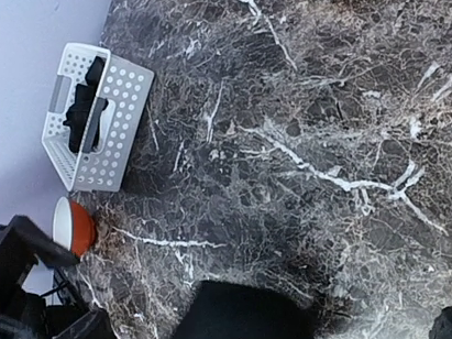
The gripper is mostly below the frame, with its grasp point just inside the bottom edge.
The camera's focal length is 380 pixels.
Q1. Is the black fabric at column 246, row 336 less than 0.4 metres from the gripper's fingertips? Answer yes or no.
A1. yes

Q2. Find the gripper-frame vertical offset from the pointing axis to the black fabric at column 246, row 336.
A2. down by 0.148 metres

